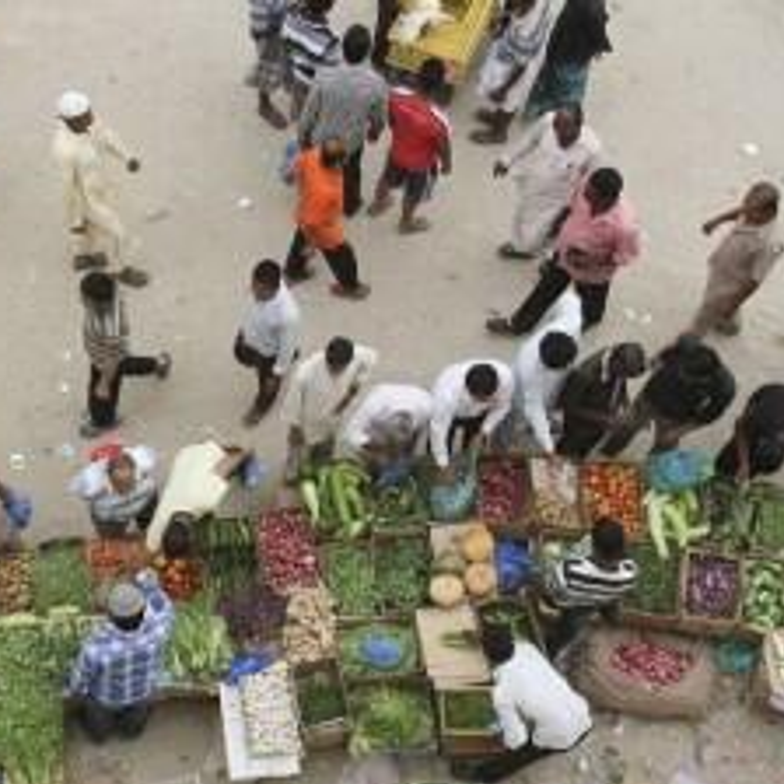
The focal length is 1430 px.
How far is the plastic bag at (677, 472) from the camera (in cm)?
885.9
